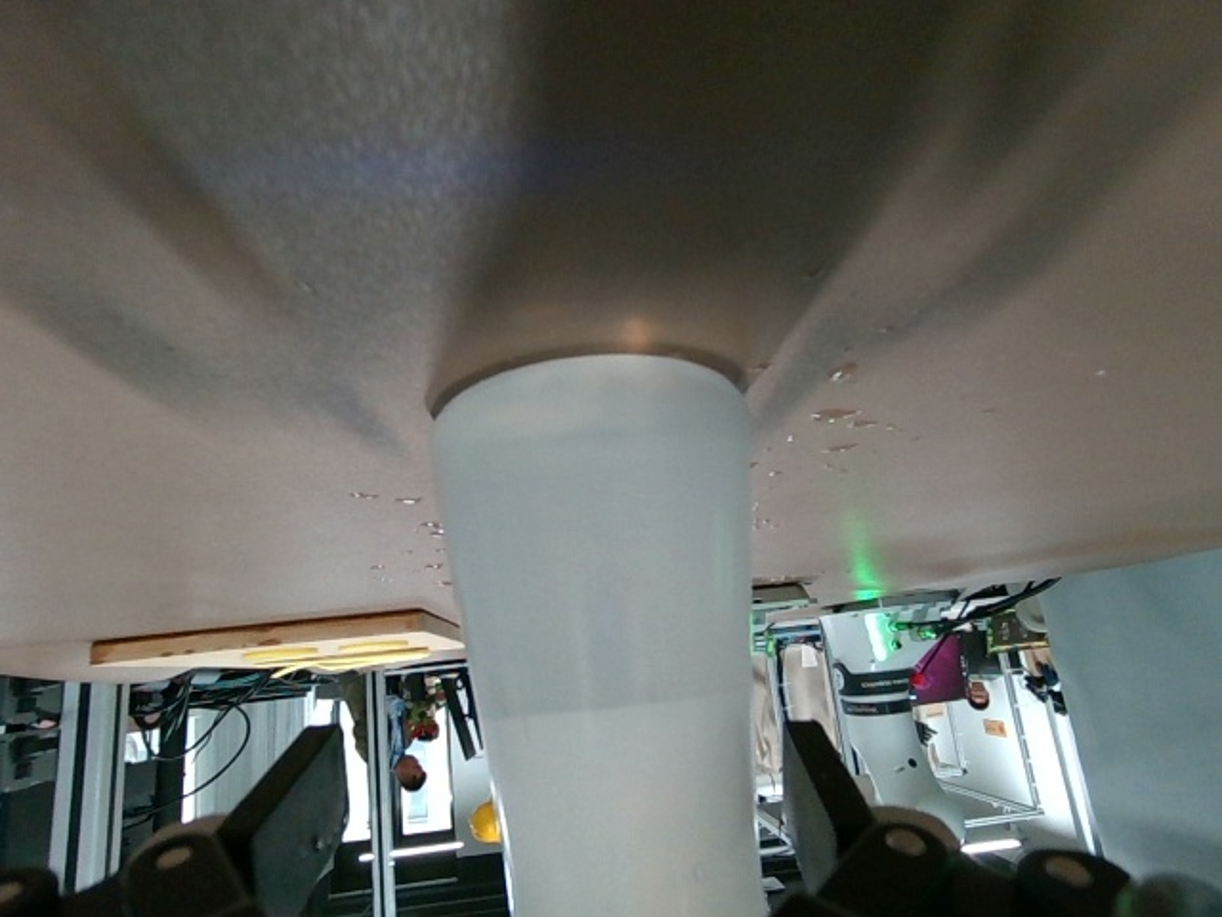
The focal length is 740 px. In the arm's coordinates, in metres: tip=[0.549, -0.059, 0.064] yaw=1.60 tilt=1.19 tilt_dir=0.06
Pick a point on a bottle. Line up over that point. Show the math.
Bottle: pixel (604, 633)
Spot straight below the gripper: (544, 431)
Offset right in the image ~ 0.010 m
Offset up in the image ~ 0.040 m (as if seen from straight overhead; perspective puts the point's pixel below the landing spot)
Image right, in the arm's axes = (cos(yaw), sin(yaw)) = (cos(1.60), sin(1.60)) = (-0.029, 1.000)
Image up, in the arm's axes = (-sin(yaw), cos(yaw)) = (-1.000, -0.029)
Move = offset right * image right + offset up * image up = 0.010 * (-0.029, 1.000) + 0.040 * (-1.000, -0.029) = (-0.040, 0.009) m
Goal = tip + move = (0.549, -0.059) + (-0.040, 0.009) = (0.509, -0.050) m
Distance to move = sqrt((-0.040)**2 + 0.009**2) = 0.041 m
Lined up before moving (within 0.02 m)? 0.041 >= 0.02, so no
